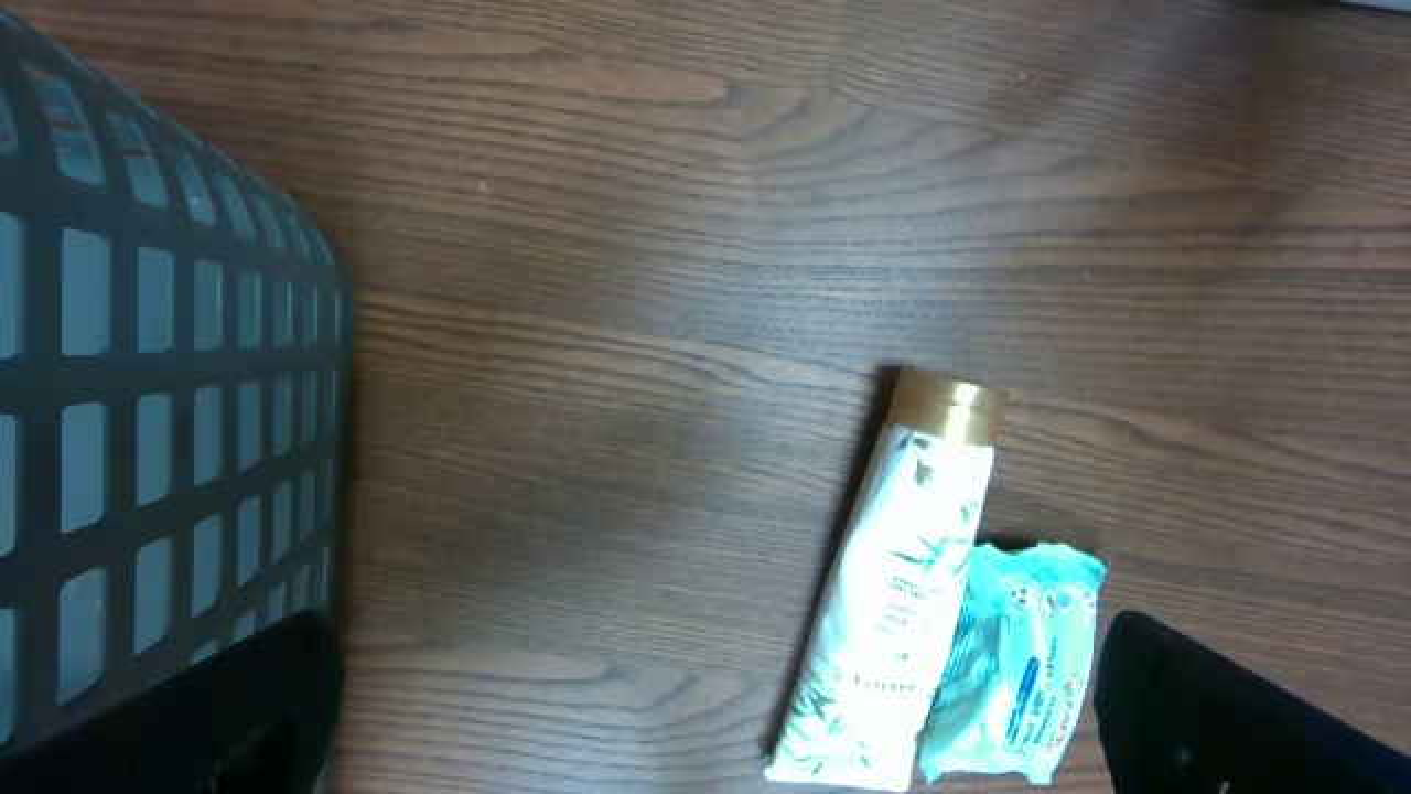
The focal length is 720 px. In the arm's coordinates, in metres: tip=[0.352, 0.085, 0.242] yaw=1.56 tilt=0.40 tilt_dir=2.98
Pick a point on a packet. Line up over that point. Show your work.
Packet: at (1006, 706)
Spot straight below the gripper: (673, 440)
Offset right in the image ≈ 0.155 m
Offset up in the image ≈ -0.119 m
Image right, in the arm's axes = (cos(yaw), sin(yaw)) = (cos(1.56), sin(1.56)) = (0.011, 1.000)
Image up, in the arm's axes = (-sin(yaw), cos(yaw)) = (-1.000, 0.011)
Move = offset right × image right + offset up × image up = 0.155 × (0.011, 1.000) + (-0.119) × (-1.000, 0.011) = (0.121, 0.154) m
New position = tip + move = (0.352, 0.085) + (0.121, 0.154) = (0.473, 0.239) m
Distance to move = √(0.121² + 0.154²) = 0.196 m
Lined up before moving (within 0.02 m)? 0.196 ≥ 0.02, so no
